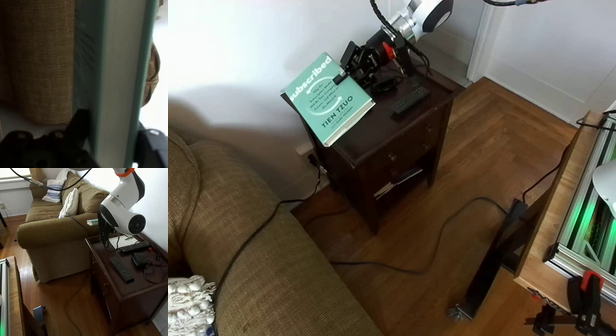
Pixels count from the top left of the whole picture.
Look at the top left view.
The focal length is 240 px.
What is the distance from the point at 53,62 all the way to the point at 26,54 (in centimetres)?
6.2

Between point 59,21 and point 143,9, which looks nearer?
point 143,9

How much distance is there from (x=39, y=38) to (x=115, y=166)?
15.54 inches

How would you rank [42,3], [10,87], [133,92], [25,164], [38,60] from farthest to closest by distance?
[10,87]
[38,60]
[42,3]
[133,92]
[25,164]

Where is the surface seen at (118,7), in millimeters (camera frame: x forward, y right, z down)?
(106, 14, -32)

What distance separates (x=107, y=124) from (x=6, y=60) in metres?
0.472

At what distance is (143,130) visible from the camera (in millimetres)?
135

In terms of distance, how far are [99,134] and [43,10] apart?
0.387 meters

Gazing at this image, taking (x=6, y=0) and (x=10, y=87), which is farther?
(x=10, y=87)

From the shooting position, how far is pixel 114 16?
107 mm

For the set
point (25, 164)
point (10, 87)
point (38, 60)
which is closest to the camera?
point (25, 164)

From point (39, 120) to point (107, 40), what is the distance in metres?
0.533

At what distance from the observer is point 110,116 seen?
0.127 metres

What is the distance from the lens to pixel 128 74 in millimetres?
119

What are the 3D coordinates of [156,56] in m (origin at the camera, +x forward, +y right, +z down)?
(0.623, 0.177, -0.068)

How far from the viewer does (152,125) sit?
2.280 ft

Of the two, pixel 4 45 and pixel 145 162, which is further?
pixel 4 45

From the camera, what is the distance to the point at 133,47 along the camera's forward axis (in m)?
0.114

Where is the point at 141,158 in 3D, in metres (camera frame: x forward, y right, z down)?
(0.134, 0.031, 0.041)

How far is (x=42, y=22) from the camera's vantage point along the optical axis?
47.7 cm

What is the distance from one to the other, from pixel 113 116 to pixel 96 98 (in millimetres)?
14

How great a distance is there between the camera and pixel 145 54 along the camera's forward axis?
4.54 inches

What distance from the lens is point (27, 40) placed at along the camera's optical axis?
497mm
